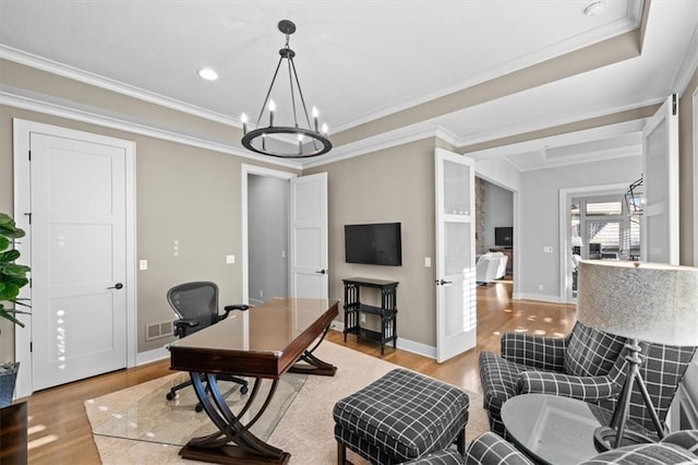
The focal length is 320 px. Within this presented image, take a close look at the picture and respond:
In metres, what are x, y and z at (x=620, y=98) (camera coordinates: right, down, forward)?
(2.45, -1.21, 2.85)

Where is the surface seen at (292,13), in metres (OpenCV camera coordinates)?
(-0.38, -1.47, 2.12)

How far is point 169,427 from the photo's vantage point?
2.32 metres

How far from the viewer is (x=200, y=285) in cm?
330

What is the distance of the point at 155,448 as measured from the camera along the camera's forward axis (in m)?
2.09

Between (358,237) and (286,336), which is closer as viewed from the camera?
(286,336)

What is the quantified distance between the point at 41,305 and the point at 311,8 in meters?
3.47

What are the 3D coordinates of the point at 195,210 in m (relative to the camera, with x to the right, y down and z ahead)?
(-1.95, -0.28, 4.01)

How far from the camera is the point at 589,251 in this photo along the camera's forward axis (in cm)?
669

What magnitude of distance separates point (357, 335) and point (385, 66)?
10.7 feet

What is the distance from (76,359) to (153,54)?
9.73 feet

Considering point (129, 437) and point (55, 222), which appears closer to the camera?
point (129, 437)

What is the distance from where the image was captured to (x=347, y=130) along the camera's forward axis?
4.29 meters

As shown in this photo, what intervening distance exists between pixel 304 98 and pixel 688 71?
3063 mm

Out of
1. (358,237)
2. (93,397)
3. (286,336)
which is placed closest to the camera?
(286,336)

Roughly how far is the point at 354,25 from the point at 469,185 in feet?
7.80

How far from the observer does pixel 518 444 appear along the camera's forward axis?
1.31 m

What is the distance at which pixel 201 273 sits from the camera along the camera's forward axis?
4.05m

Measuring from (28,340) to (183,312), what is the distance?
135 cm

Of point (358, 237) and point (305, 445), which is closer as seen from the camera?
point (305, 445)

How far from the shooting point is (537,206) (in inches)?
266

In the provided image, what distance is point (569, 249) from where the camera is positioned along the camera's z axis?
636 cm

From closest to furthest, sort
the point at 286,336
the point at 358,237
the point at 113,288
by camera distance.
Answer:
the point at 286,336 < the point at 113,288 < the point at 358,237
